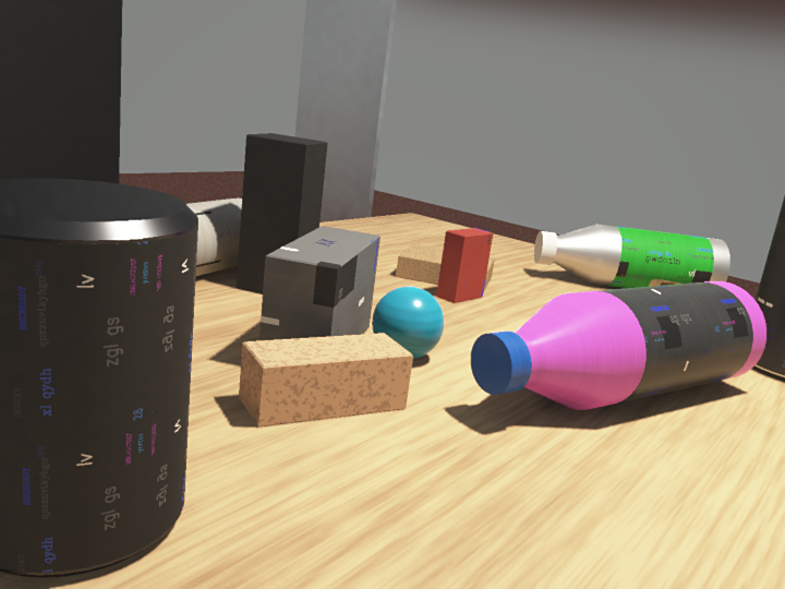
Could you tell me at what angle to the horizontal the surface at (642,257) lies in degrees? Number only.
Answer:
75
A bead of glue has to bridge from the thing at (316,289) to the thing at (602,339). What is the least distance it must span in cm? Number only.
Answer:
7
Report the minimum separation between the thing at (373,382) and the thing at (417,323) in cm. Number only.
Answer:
3
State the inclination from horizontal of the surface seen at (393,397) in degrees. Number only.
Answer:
90
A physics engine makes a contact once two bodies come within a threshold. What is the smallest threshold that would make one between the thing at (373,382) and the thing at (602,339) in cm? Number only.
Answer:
3
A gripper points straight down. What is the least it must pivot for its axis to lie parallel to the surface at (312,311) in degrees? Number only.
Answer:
0
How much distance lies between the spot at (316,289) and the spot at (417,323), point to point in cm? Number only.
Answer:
7
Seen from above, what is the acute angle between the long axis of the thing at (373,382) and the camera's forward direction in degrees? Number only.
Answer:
60
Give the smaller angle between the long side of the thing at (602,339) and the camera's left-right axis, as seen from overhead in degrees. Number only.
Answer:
34
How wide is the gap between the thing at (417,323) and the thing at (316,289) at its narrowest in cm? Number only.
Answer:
1
